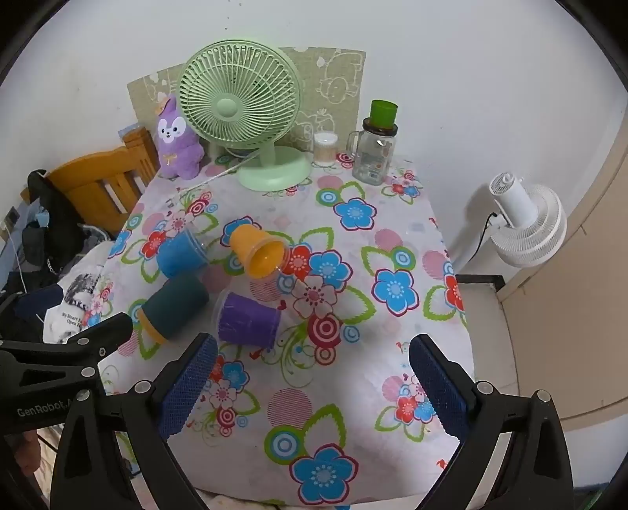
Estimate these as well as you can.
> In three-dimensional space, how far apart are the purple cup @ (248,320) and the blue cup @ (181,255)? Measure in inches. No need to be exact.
approximately 6 inches
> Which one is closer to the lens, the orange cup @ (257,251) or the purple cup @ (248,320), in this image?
the purple cup
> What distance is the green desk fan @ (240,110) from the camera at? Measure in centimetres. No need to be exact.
approximately 30 centimetres
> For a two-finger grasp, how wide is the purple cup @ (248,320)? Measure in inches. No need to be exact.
approximately 3 inches
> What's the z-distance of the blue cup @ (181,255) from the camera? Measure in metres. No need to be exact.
approximately 0.34 metres
